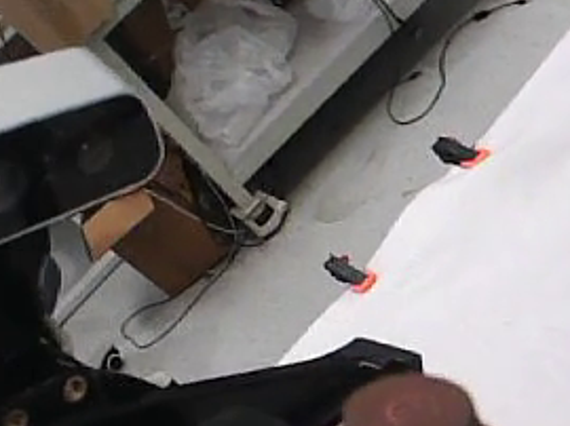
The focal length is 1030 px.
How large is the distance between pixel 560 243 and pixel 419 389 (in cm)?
51.4

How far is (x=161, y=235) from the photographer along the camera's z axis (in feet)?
8.138

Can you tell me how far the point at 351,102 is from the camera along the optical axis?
2.524 m

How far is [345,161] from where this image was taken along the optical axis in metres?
2.369

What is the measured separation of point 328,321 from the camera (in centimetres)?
71.5

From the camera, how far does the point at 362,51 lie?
2501 mm

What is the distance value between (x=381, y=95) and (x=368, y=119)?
2.98 inches

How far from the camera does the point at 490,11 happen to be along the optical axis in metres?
2.362

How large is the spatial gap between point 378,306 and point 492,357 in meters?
0.118

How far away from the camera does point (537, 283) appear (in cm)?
59.6

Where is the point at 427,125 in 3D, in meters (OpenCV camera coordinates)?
(0.305, -0.187, 2.231)

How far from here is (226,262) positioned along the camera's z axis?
244.8 centimetres

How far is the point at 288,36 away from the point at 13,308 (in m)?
2.406

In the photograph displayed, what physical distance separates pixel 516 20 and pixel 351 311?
5.539 ft

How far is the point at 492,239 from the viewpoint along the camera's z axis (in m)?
0.650

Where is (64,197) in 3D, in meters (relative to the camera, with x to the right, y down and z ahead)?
(-0.042, -0.003, 0.200)

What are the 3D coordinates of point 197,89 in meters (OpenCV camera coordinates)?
(-0.211, -0.298, 2.520)
